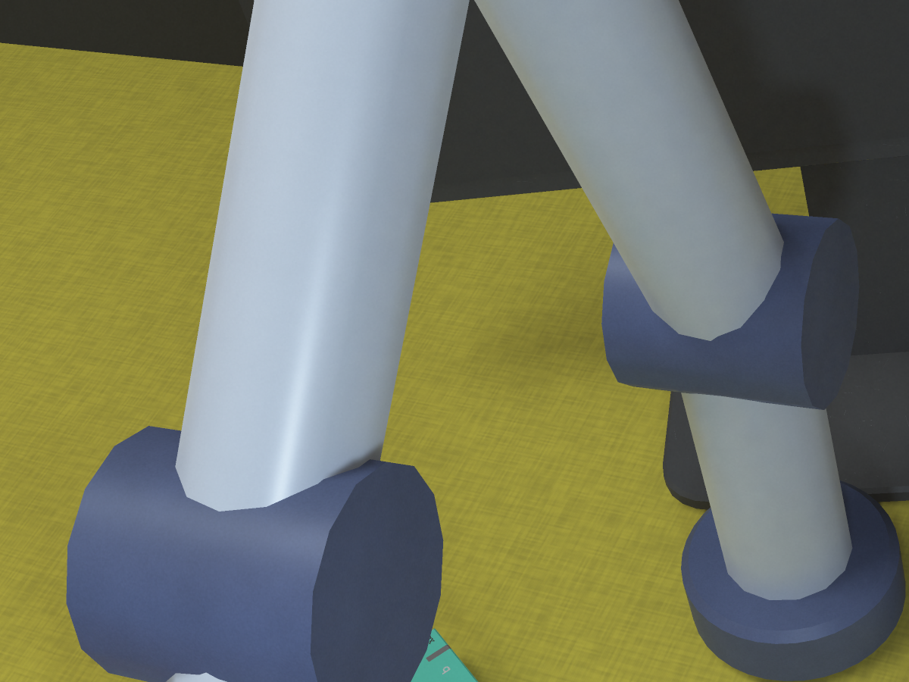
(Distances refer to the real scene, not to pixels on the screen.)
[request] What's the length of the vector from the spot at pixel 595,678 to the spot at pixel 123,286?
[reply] 44.5 centimetres
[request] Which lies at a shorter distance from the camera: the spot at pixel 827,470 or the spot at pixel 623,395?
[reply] the spot at pixel 827,470
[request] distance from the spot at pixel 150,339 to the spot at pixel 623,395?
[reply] 30.1 centimetres
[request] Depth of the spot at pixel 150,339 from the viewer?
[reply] 114.9 centimetres
